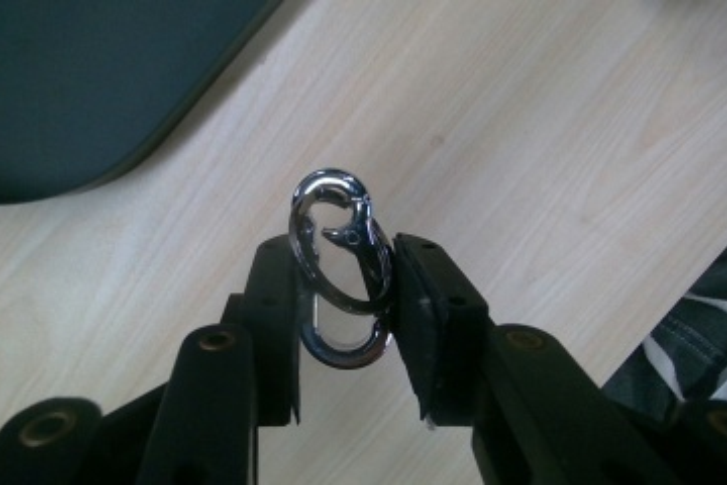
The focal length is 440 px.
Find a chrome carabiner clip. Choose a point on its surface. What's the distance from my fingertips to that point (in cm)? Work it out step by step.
Where the fingertips would meet: at (344, 267), depth ≈ 11.2 cm
Chrome carabiner clip: at (330, 186), depth ≈ 9.4 cm
Forward = object depth - fingertip depth = 9.4 - 11.2 = -1.8 cm
Right of the fingertips ≈ -0.5 cm
Down from the fingertips ≈ -1.8 cm
Distance = √(forward² + right² + down²) = √((-1.8)² + (-0.5)² + (-1.8)²) = 2.6 cm
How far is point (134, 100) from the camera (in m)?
0.184
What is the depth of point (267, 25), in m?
0.184
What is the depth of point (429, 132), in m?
0.198
